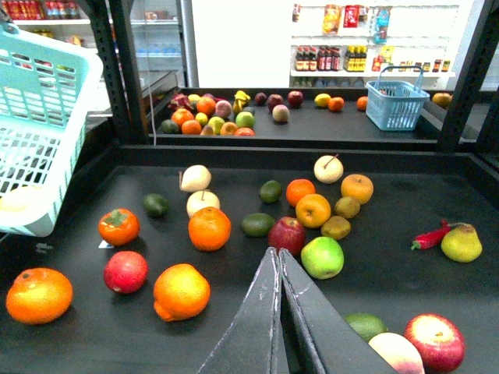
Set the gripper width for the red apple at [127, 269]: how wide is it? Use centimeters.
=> 7.8 centimeters
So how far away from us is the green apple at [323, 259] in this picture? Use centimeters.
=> 60.2 centimeters
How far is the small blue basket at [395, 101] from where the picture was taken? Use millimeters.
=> 1345 millimeters
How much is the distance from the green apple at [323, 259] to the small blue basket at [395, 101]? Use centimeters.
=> 103.5 centimeters
